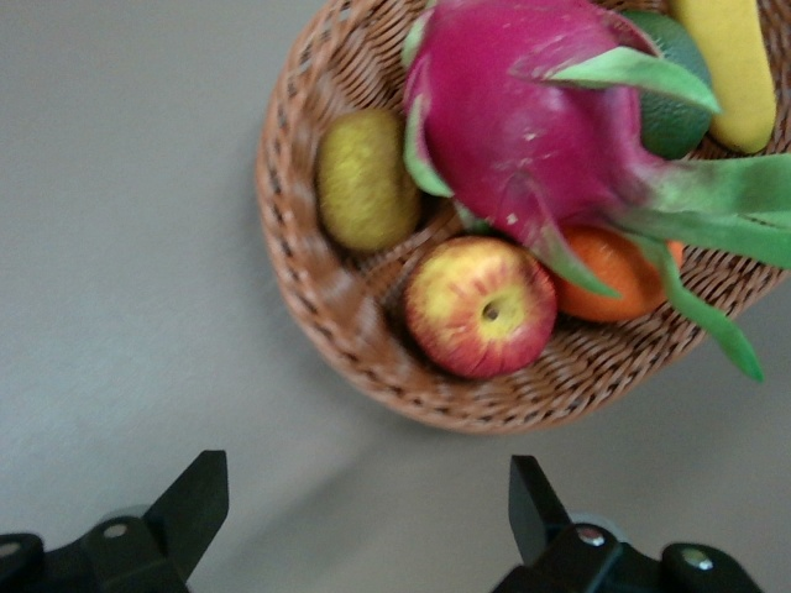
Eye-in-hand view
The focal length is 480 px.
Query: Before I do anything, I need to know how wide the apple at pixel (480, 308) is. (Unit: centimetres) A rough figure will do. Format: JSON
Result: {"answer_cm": 7}
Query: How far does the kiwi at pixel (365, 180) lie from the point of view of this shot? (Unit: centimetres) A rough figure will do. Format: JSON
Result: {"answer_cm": 22}
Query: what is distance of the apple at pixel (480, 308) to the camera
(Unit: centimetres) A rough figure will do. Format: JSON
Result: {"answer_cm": 22}
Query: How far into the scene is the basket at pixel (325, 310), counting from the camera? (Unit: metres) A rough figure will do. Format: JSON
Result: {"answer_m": 0.22}
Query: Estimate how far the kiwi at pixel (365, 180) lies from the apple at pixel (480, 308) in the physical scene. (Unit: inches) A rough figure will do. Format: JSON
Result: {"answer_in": 3}
